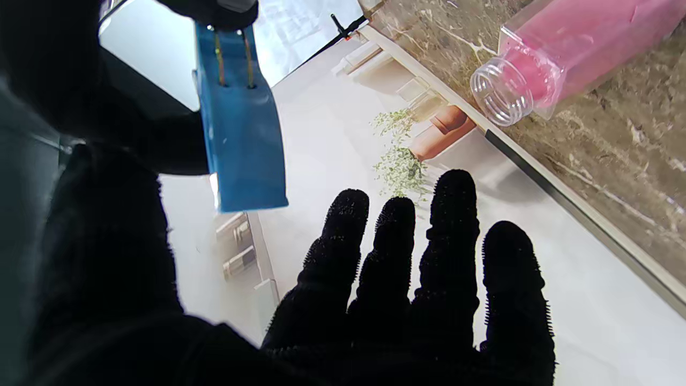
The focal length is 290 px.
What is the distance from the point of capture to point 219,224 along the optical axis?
94.6 centimetres

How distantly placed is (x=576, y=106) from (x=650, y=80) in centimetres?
9.7

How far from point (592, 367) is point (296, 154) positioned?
82.8 cm

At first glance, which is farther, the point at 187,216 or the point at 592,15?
the point at 187,216

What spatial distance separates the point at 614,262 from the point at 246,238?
83.3 centimetres

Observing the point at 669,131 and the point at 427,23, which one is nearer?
the point at 669,131

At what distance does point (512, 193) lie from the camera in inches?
23.28

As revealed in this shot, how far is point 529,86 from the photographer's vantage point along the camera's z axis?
193 millimetres

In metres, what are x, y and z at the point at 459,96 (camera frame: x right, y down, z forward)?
(0.233, -0.210, 0.608)

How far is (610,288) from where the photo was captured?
463 millimetres

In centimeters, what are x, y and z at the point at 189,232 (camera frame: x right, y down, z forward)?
(-53.9, 11.9, 100.1)

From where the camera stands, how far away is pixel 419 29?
0.557 m

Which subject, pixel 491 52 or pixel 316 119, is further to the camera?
pixel 316 119

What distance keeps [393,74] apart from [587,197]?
0.621 m

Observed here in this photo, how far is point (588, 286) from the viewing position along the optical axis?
47.7 centimetres

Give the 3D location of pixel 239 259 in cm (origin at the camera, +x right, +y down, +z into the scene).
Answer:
(-30.8, 17.6, 84.1)

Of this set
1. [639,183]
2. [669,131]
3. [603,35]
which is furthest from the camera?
[639,183]

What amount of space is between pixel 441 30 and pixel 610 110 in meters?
0.291

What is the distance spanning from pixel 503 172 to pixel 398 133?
278mm

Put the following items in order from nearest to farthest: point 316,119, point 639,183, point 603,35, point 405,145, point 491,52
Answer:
point 603,35, point 639,183, point 491,52, point 405,145, point 316,119

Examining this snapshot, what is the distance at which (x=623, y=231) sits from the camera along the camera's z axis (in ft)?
1.339

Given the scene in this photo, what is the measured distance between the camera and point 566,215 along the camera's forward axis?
0.531 m

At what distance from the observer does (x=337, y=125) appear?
902mm
